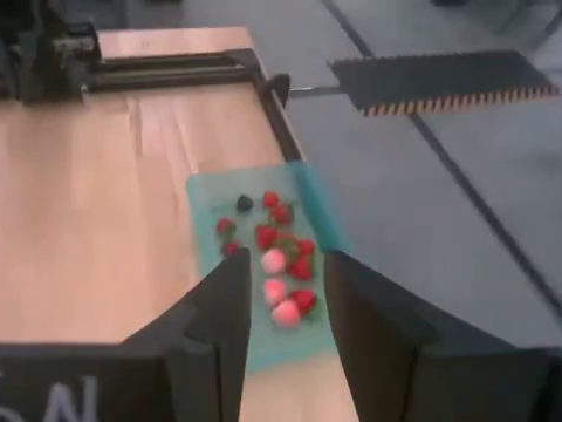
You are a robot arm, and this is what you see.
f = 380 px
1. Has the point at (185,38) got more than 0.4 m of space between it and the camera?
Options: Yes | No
Yes
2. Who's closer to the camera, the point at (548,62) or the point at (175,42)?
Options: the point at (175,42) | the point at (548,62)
the point at (175,42)
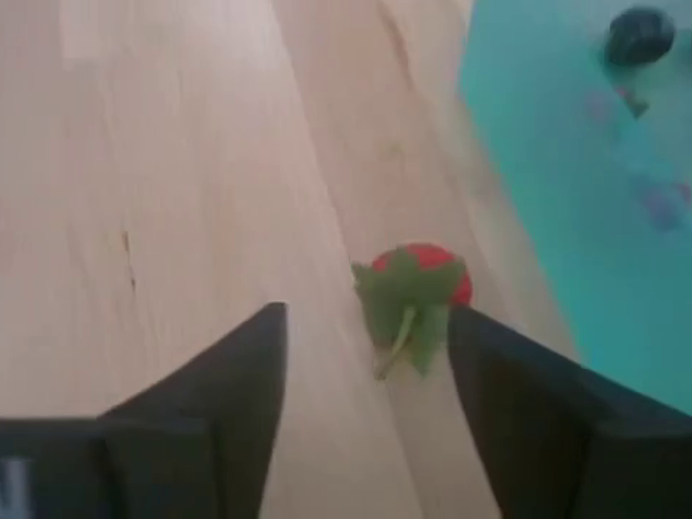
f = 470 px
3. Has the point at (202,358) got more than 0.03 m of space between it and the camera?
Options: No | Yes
Yes
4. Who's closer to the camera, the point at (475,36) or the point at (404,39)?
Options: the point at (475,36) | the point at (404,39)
the point at (475,36)
